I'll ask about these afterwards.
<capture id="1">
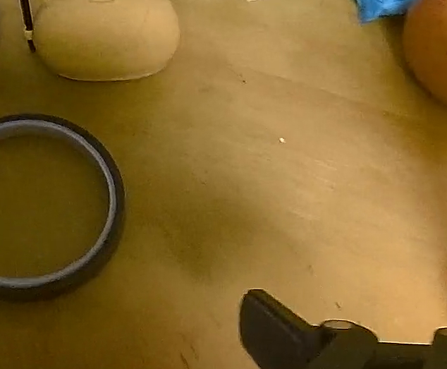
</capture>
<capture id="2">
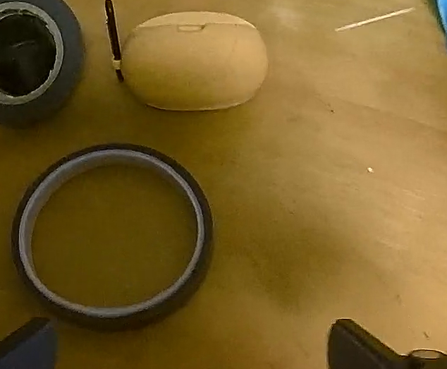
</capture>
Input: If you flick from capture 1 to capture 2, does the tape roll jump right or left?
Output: right
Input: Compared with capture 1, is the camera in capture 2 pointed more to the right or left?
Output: left
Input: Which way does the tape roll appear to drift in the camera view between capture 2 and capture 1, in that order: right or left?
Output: left
